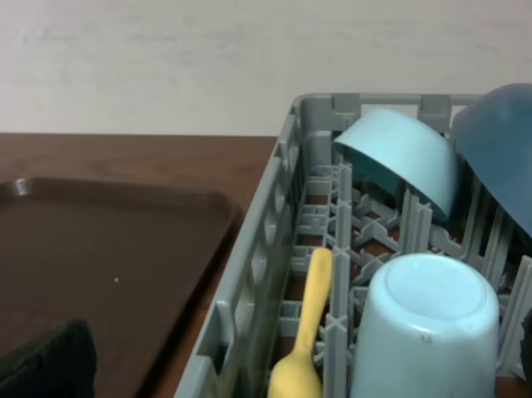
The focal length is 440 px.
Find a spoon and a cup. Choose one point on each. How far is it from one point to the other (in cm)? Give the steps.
Spoon: at (296, 385), depth ≈ 24.4 cm
Cup: at (424, 377), depth ≈ 18.2 cm
Gap in the image plane ≈ 6.2 cm
Depth gap = 24.4 − 18.2 = 6.2 cm
Total distance = √(gap in the image plane² + depth gap²) = √(6.2² + 6.2²) = 8.8 cm
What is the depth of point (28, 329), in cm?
32.0
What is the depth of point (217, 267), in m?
0.379
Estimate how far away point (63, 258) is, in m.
0.395
